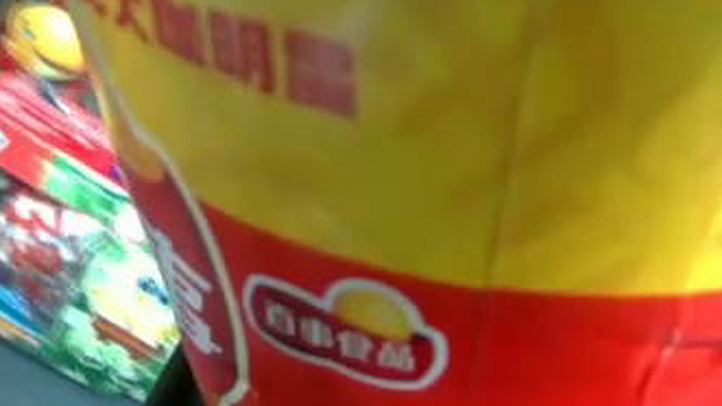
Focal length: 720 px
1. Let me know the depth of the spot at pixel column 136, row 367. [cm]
Approx. 28.2 cm
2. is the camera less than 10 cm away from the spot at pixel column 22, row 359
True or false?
False
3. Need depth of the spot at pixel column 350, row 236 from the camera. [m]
Approx. 0.047 m
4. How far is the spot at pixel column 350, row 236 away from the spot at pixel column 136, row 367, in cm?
Approx. 26.0 cm
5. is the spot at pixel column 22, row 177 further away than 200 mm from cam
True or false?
True
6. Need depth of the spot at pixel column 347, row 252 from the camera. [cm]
Approx. 4.7 cm
